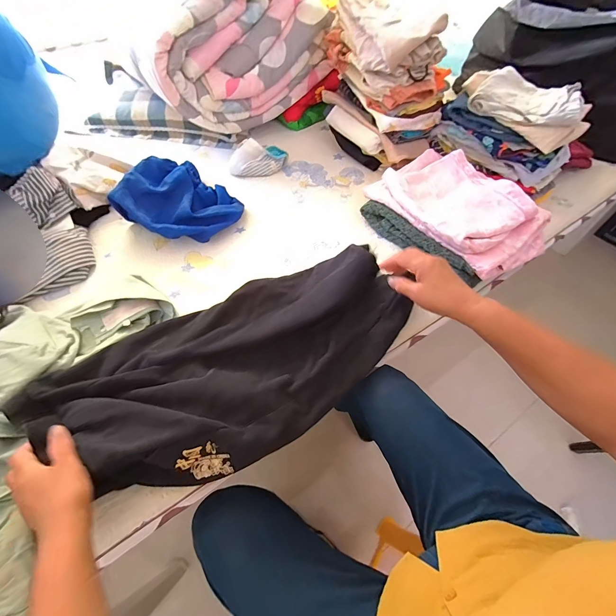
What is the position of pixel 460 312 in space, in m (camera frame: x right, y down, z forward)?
(0.192, 0.006, 0.381)

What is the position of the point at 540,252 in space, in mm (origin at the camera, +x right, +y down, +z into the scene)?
(469, -112, 610)

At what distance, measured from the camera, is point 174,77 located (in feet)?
2.45

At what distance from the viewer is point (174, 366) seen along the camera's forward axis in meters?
0.47

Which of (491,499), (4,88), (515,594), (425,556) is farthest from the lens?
(4,88)

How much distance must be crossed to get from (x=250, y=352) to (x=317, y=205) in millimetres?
420

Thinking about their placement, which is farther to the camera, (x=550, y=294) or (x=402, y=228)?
(x=550, y=294)

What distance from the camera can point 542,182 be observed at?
729 mm

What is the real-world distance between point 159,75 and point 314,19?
43.9 centimetres

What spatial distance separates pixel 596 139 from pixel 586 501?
104.8 cm

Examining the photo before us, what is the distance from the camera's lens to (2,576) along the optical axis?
339 mm

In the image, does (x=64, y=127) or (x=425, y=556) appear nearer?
(x=425, y=556)

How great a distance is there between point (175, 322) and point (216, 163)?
0.55 meters

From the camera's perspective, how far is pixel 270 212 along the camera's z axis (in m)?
0.73

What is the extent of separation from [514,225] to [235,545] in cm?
71.0

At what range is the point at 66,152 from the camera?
694 mm

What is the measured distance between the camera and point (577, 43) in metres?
0.74

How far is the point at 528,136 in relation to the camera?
0.64 m

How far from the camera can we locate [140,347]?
1.621ft

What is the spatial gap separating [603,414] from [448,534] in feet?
0.75

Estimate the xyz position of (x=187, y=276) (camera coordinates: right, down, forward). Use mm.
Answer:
(-247, -65, 622)

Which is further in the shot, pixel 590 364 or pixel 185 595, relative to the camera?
pixel 185 595

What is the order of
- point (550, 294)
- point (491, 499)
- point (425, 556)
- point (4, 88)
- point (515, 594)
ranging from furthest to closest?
point (550, 294) → point (4, 88) → point (491, 499) → point (425, 556) → point (515, 594)
